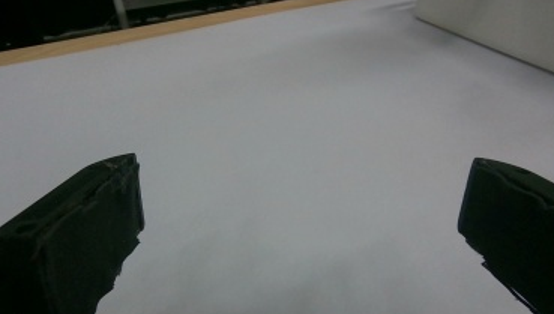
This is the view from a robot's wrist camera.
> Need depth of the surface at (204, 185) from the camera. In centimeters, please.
Looks like 21.5 cm.
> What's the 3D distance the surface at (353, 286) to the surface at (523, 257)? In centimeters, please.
It's about 10.6 cm.
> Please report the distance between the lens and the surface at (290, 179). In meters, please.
0.222 m from the camera.
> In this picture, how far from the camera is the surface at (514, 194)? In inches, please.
It's 2.9 in away.
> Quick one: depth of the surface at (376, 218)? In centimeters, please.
Maybe 20.0 cm.
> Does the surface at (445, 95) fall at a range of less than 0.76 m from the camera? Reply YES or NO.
YES.
